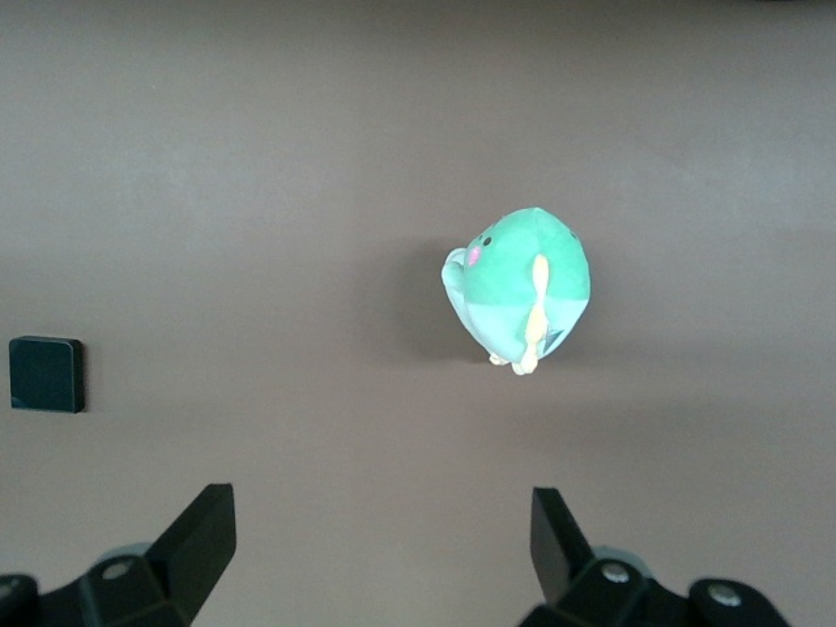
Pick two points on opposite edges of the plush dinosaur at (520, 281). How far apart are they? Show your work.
Actual size ≈ 10.7 cm
Edge pixels: (486, 230), (561, 342)
Size in the image = √((561 − 486)² + (342 − 230)²) = 135 px
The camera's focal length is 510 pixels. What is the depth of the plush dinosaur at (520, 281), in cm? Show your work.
Depth = focal length × actual size / size in the image = 510 × 10.7 / 135 = 40.4 cm
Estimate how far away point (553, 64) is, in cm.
52.8
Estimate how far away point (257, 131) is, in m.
0.539
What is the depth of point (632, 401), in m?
0.577
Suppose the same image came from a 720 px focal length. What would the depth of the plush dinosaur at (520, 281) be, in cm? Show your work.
Depth = focal length × actual size / size in the image = 720 × 10.7 / 135 = 57.1 cm
